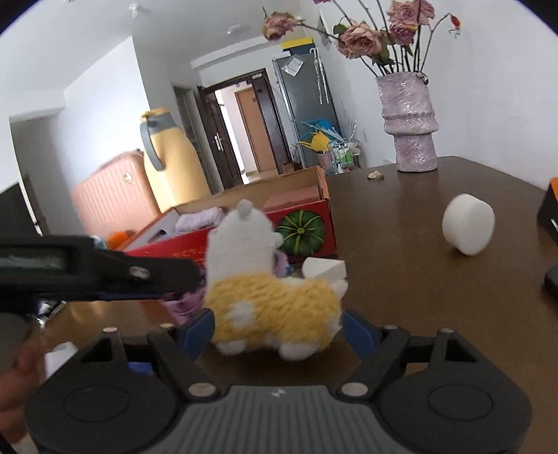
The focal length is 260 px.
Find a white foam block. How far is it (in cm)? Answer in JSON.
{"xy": [324, 269], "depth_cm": 25.3}
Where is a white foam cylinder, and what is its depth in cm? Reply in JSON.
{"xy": [469, 223], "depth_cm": 20.6}
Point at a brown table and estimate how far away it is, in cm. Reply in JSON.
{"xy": [401, 279], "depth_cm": 23.3}
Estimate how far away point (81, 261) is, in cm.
8.8
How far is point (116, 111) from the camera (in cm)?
231.3
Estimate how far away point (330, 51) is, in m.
1.815
